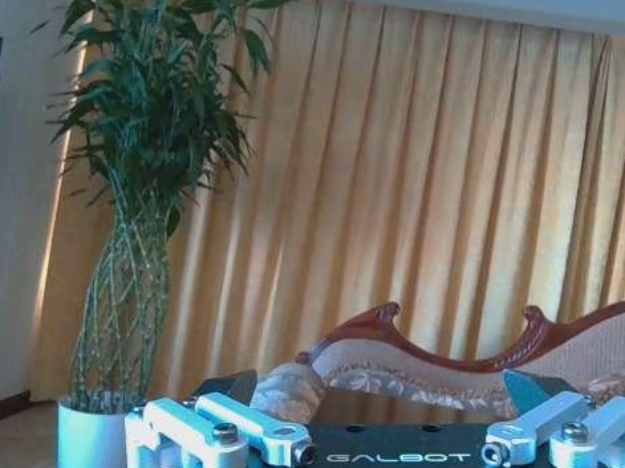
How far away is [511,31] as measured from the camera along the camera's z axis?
2.601 meters

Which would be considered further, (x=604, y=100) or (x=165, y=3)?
(x=604, y=100)

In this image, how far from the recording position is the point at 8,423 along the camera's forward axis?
2.573m

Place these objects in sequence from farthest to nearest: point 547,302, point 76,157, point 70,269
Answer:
point 70,269, point 547,302, point 76,157

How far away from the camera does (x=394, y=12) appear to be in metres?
2.695

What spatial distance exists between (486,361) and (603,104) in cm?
148.3

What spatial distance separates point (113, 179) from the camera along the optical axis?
80.54 inches

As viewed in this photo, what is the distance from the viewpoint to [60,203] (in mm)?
2838

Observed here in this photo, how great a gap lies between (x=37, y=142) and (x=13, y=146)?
0.154 meters

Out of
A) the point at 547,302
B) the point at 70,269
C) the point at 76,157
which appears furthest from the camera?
the point at 70,269

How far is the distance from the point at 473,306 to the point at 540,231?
0.504 meters

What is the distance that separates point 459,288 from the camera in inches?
100.26

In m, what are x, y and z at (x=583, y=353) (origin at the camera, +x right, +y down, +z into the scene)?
(1.042, 0.459, 1.911)

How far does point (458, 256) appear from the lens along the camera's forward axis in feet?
8.407

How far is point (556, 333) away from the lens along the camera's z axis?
197.8cm

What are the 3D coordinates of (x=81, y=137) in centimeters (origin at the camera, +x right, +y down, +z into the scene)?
(-115.8, -48.6, 276.2)

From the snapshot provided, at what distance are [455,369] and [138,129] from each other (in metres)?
1.492

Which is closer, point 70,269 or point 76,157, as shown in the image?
point 76,157

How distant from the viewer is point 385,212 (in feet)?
8.631

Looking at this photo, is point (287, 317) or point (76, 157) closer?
point (76, 157)

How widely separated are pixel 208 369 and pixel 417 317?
1074 millimetres

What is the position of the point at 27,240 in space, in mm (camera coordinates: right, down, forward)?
(-1393, 36, 2680)

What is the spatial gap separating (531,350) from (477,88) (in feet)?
4.422
